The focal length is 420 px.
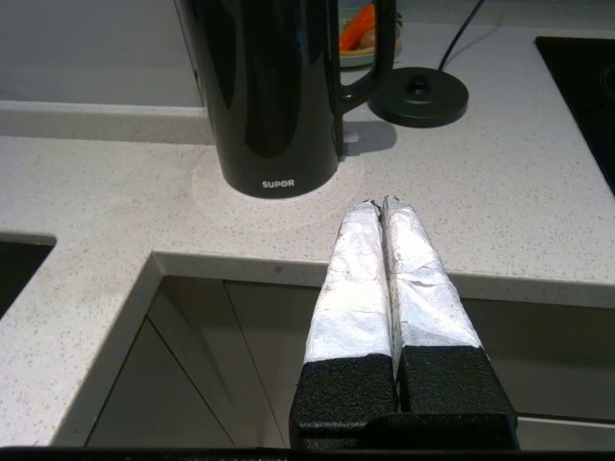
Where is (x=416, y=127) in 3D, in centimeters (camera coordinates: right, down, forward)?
(14.3, -13.6, 53.7)

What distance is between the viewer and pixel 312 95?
0.39 meters

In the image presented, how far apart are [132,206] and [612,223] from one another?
0.51 metres

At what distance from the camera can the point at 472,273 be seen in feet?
1.24

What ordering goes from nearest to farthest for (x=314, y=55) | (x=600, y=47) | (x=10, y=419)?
(x=10, y=419) → (x=314, y=55) → (x=600, y=47)

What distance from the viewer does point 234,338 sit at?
55.3 centimetres

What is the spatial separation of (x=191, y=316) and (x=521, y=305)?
14.94 inches

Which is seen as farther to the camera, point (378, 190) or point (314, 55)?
point (378, 190)

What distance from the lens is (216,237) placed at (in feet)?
1.38

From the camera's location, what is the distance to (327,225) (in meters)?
0.43

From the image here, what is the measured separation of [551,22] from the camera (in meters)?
0.72

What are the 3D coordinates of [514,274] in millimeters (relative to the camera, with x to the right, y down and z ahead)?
(195, 41, 374)

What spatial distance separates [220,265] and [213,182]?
11.4 centimetres

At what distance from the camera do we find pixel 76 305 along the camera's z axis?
0.37m

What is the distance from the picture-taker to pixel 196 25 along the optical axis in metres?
0.34

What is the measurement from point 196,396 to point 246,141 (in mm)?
369

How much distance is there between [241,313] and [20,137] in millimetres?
365

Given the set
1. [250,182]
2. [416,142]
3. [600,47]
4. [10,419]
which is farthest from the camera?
[600,47]

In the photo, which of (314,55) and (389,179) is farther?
(389,179)

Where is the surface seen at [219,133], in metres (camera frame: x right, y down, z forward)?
(-0.087, -0.097, 0.421)

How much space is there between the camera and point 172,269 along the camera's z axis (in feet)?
1.39

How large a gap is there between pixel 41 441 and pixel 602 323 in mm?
512

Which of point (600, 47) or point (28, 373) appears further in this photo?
point (600, 47)
